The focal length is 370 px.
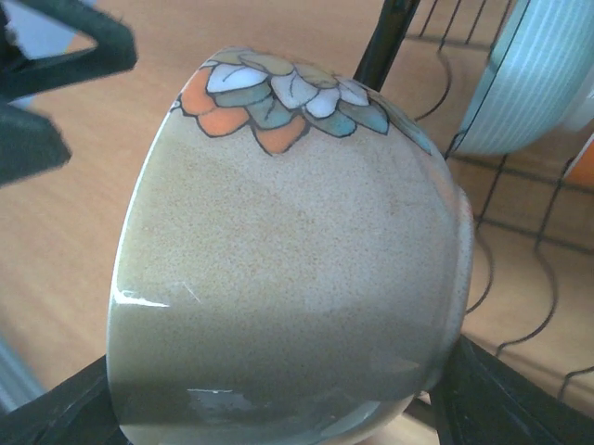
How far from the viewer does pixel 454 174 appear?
27.2cm

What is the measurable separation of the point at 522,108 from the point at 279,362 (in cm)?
19.0

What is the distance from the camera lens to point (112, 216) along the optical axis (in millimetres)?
377

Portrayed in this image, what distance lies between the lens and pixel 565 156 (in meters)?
0.25

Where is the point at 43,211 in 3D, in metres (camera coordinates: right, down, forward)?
(-0.288, -0.009, 0.414)

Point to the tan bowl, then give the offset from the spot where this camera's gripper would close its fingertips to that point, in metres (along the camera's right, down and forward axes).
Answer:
(297, 278), offset (0.000, -0.024, -0.033)

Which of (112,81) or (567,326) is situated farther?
(112,81)

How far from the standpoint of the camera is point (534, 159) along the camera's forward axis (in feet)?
0.84

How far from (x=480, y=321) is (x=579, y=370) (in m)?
0.06

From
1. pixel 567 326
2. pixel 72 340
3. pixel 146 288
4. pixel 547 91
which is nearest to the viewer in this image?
pixel 146 288

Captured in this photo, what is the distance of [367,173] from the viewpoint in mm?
68

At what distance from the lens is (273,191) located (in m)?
0.06

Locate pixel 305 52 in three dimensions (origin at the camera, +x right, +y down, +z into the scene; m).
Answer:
(0.011, -0.161, 0.349)

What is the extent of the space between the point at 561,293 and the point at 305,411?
236 millimetres

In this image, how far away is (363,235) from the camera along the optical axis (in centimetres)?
6.5

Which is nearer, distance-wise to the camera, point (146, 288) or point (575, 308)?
point (146, 288)

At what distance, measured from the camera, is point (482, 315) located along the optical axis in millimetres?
245

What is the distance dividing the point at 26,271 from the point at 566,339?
498 mm
